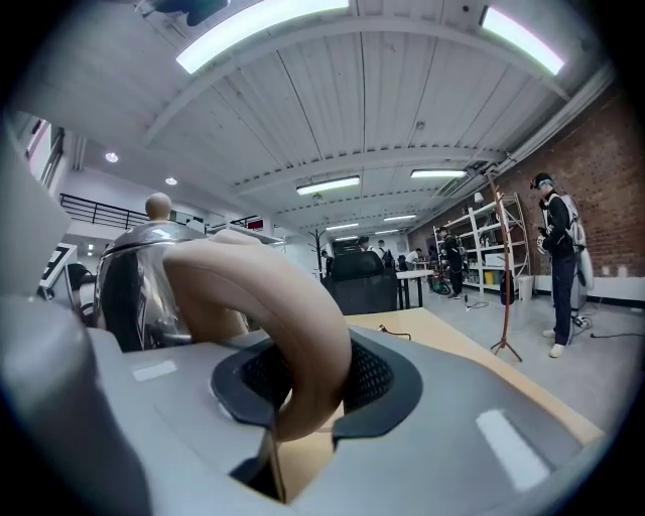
From the point at (x=422, y=129), how far is the handle at (x=292, y=323)? In m, please. Answer in a sentence.
Answer: The point at (x=422, y=129) and the handle at (x=292, y=323) sit about 2.16 m from each other.
Please report the distance between the lens and the point at (x=394, y=289). In m, please. Answer in a sentence.
Answer: From where the picture was taken, the point at (x=394, y=289) is about 0.68 m away.
